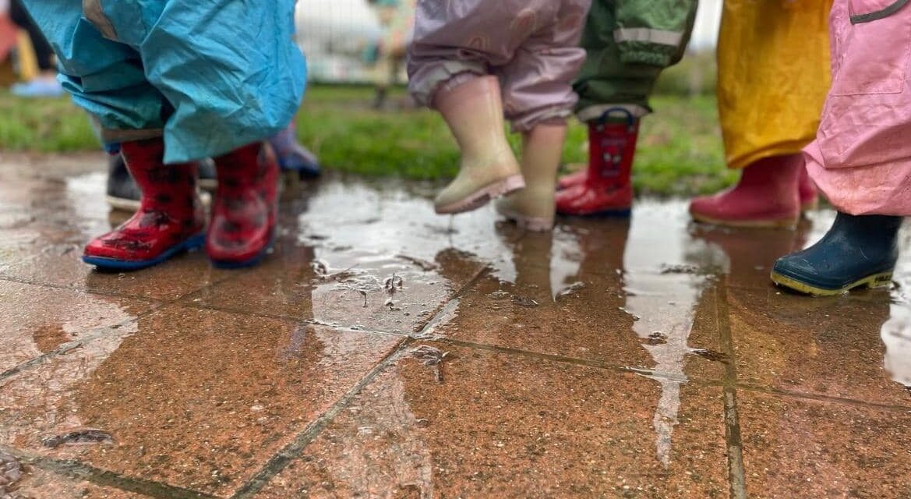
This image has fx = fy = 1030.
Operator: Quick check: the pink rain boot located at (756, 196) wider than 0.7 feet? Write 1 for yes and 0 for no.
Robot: 0
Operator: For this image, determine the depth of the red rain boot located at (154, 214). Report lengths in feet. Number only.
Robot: 4
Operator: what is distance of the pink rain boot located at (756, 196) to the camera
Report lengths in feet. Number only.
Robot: 5
